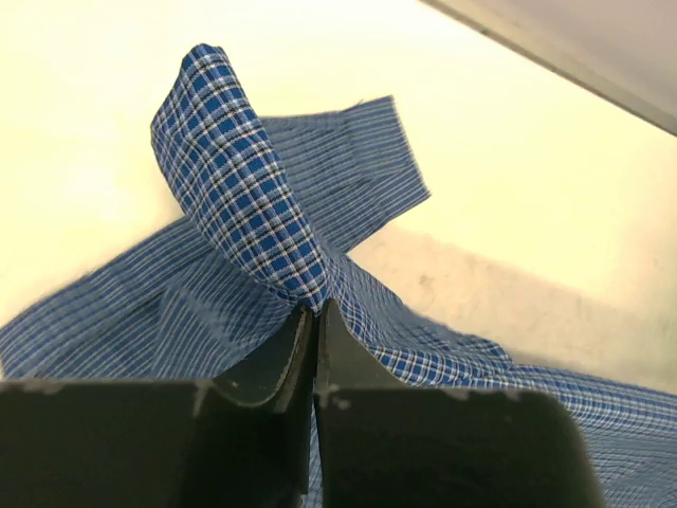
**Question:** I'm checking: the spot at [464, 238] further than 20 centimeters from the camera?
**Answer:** yep

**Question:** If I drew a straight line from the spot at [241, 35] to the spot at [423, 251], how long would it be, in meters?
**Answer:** approximately 0.251 meters

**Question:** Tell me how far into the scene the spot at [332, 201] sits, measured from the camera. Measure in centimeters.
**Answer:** approximately 36.6 centimeters

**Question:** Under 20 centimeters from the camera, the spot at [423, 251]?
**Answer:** nope

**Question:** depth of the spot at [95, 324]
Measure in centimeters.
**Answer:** approximately 29.2 centimeters

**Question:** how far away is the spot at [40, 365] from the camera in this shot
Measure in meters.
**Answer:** approximately 0.280 meters

